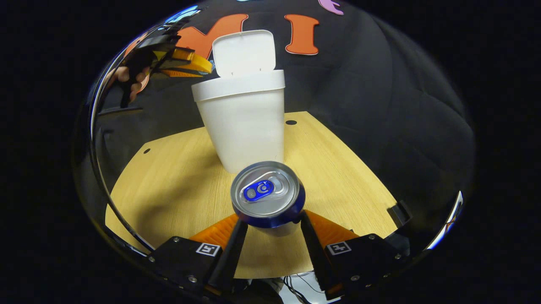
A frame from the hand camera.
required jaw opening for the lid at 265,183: 55 mm
